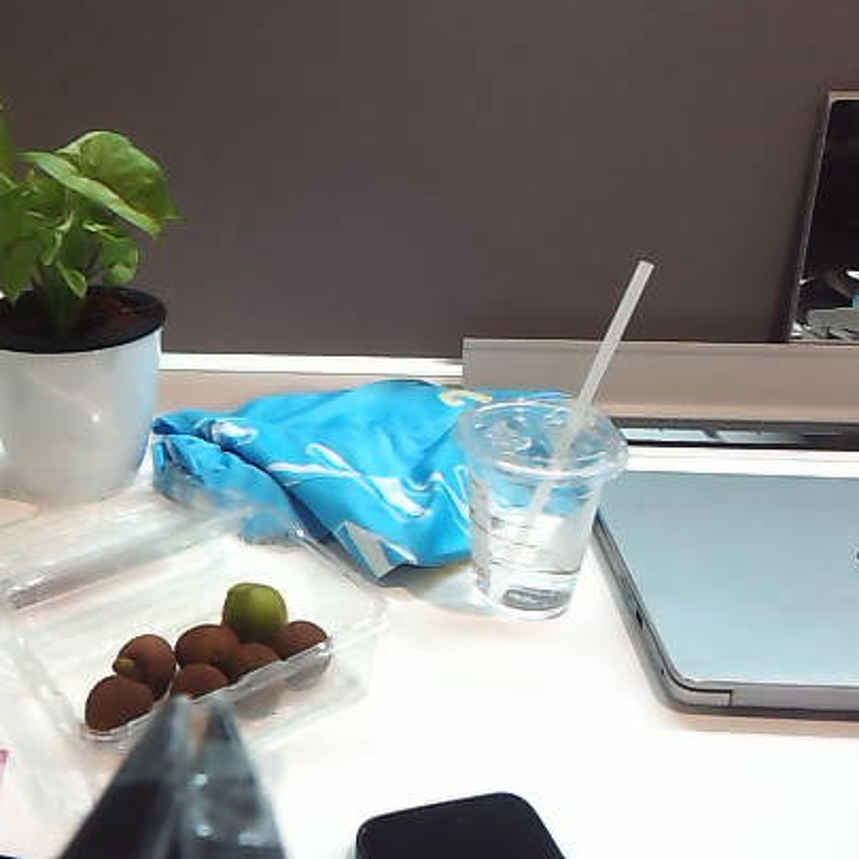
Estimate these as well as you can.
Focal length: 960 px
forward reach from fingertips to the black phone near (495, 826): 8 inches
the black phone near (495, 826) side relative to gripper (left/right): right
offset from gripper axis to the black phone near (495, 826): right: 4 inches / down: 12 inches
